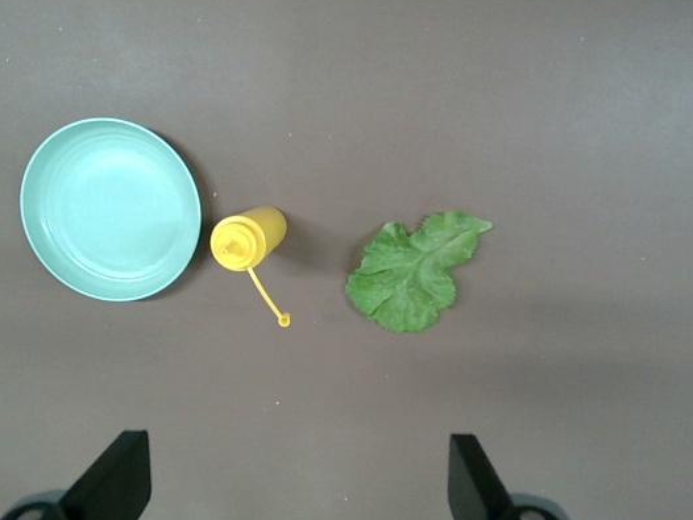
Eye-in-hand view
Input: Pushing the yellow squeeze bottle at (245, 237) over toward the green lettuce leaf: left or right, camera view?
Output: right
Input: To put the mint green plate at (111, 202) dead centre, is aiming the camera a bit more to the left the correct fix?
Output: yes
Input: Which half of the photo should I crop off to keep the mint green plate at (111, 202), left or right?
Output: right
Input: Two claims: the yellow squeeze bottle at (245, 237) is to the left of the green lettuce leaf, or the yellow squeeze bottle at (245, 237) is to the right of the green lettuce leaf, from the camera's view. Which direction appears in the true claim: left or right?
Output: left
